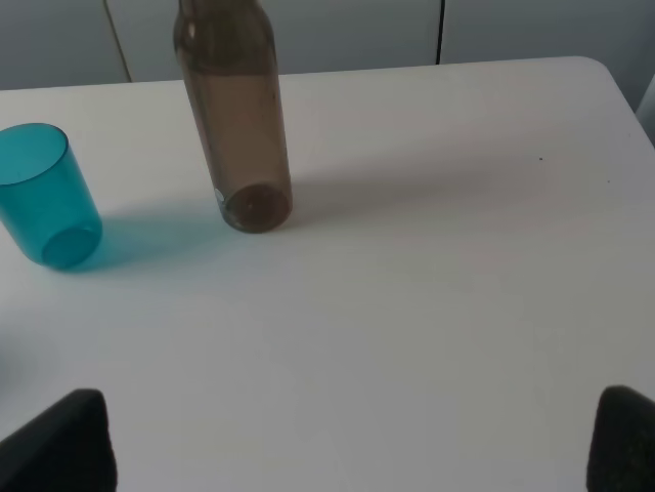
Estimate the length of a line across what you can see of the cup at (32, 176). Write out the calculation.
Real size ≈ 11.1 cm
Opposite edges: (12, 127), (70, 267)
Size in the image = √((70 − 12)² + (267 − 127)²) = 152 px
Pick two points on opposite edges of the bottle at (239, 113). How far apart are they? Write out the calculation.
Real size ≈ 5.9 cm
Opposite edges: (195, 119), (281, 109)
Size in the image = √((281 − 195)² + (119 − 109)²) = 87 px
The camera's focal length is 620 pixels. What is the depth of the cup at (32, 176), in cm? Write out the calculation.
Distance from the camera = focal length × real size ÷ size in the image = 620 × 11.1 ÷ 152 = 45.3 cm
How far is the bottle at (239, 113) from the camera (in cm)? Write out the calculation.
Distance from the camera = focal length × real size ÷ size in the image = 620 × 5.9 ÷ 87 = 42.0 cm
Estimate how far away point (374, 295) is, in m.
0.451
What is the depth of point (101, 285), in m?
0.463
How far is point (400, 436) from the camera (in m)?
0.382
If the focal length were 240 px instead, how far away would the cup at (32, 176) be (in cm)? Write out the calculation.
Distance from the camera = focal length × real size ÷ size in the image = 240 × 11.1 ÷ 152 = 17.5 cm
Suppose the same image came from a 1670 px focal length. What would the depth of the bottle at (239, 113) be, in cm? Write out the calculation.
Distance from the camera = focal length × real size ÷ size in the image = 1670 × 5.9 ÷ 87 = 113.3 cm
